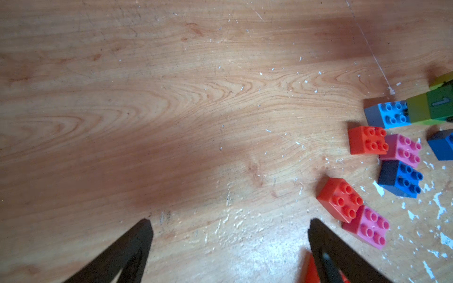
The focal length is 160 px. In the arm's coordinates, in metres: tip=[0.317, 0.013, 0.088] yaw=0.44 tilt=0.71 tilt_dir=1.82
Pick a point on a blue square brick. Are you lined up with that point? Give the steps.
Blue square brick: at (400, 178)
Spot straight below the gripper: (217, 206)
Gap right in the picture ≈ 0.214 m
Gap up in the picture ≈ 0.024 m
Picture right, in the arm's axes = (cos(yaw), sin(yaw)) = (cos(0.44), sin(0.44)) = (0.905, 0.426)
Picture up, in the arm's axes = (-sin(yaw), cos(yaw)) = (-0.426, 0.905)
Move = gap right × picture right + gap up × picture up = 0.214 × (0.905, 0.426) + 0.024 × (-0.426, 0.905) = (0.183, 0.113) m
Target = tip + move = (0.317, 0.013) + (0.183, 0.113) = (0.500, 0.126) m
Length of the move = √(0.183² + 0.113²) = 0.215 m
Lined up (within 0.02 m)? 0.215 ≥ 0.02, so no
